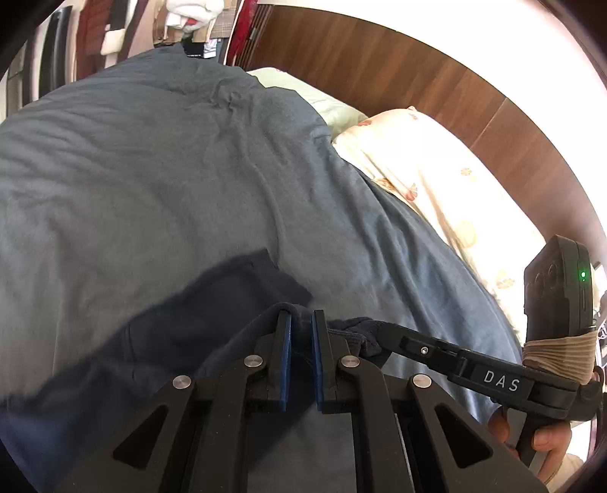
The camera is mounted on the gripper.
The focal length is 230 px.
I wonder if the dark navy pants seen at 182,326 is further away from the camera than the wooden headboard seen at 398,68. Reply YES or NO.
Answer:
NO
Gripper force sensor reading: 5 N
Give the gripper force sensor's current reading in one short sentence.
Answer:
The gripper force sensor reads 5 N.
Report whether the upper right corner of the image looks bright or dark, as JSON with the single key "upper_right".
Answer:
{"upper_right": "bright"}
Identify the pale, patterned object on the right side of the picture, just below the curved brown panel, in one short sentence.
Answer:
It is a pillow with a floral pattern.
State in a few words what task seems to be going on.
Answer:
Handling a garment on a bed
